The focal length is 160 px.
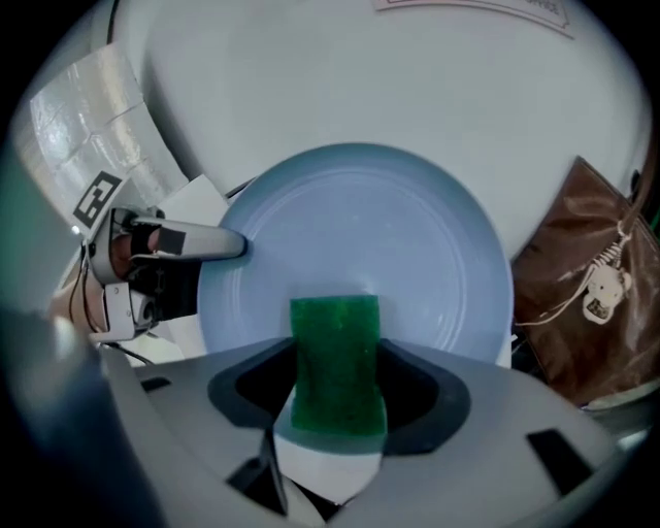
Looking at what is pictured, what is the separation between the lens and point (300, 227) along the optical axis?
0.455 ft

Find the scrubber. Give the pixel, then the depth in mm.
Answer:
(334, 357), 85 mm

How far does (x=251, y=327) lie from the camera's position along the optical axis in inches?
5.05

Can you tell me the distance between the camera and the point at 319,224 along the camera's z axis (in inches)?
5.31

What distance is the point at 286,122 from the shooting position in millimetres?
224

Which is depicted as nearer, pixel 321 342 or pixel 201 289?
pixel 321 342

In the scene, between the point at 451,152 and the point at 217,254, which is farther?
the point at 451,152

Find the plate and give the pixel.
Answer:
(360, 236)

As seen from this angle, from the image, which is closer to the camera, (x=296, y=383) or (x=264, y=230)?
(x=296, y=383)

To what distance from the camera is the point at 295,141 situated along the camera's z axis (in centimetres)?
25.1

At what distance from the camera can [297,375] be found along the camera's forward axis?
3.49 inches

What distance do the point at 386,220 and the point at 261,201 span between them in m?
0.122

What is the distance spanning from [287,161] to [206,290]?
0.146 m

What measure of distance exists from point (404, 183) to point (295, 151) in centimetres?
25.7

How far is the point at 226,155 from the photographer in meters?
0.334

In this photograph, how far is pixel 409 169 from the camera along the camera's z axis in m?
0.109

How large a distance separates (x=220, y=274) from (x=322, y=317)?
11.0 cm

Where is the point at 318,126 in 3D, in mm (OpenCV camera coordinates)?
(-27, -232, 214)

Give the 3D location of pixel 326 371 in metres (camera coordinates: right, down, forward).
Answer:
(-0.005, 0.068, 0.085)
